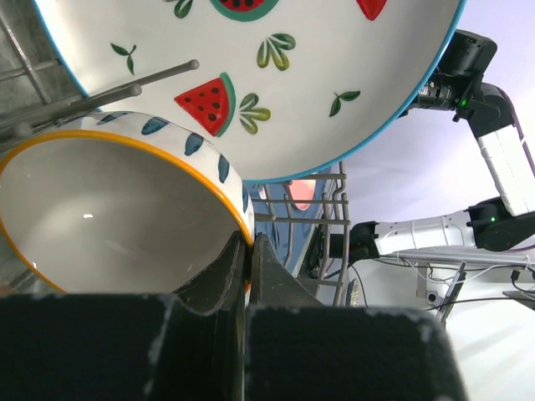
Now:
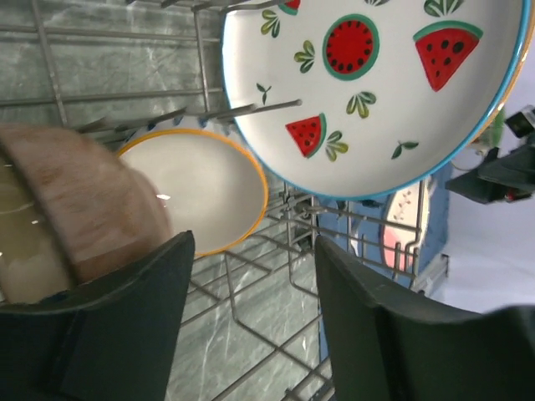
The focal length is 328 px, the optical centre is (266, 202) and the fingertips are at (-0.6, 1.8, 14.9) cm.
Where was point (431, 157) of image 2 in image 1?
[381, 108]
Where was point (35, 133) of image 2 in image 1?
out of view
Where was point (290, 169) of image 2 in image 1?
[199, 155]
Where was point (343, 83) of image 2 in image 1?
[245, 26]
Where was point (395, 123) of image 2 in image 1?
[326, 70]
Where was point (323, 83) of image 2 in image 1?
[215, 30]
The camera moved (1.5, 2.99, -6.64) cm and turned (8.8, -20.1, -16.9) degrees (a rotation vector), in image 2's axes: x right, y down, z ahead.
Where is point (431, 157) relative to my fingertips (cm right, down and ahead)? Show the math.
Same point in image 1: (381, 108)
Lens distortion: small
With the camera's turn undone = (381, 108) rotated by (-8.8, 20.1, 16.9) degrees = (550, 209)
Parallax in x = 550 - 431 = 119 px
Pixels from centre = 550 - 266 = 284 px
Depth = (focal length * move right - pixels from centre * move ahead) / parallax = (328 * 1.5 - 284 * (-6.64)) / 119 = (492 - (-1885.76)) / 119 = 2377.76 / 119 = 20.0 cm
Right of the camera = (x - centre x) * depth / focal length = (431 - 266) * 20.0 / 328 = 10.1 cm
Down from the camera = (y - centre y) * depth / focal length = (157 - 202) * 20.0 / 328 = -2.7 cm
Offset = (right, down, depth) - fingertips = (10.1, -2.7, 20.0) - (-0.6, 1.8, 14.9) = (10.7, -4.5, 5.1) cm
Is that point where the fingertips would close? no
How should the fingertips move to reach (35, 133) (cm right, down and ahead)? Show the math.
Same point in image 1: out of view, so can't triangulate
Depth by eye ≈ 13.5 cm
Right of the camera = (x - centre x) * depth / focal length = (35 - 266) * 13.5 / 328 = -9.5 cm
Down from the camera = (y - centre y) * depth / focal length = (133 - 202) * 13.5 / 328 = -2.8 cm
Offset = (right, down, depth) - fingertips = (-9.5, -2.8, 13.5) - (-0.6, 1.8, 14.9) = (-8.9, -4.6, -1.4) cm
Is that point where the fingertips would close? no
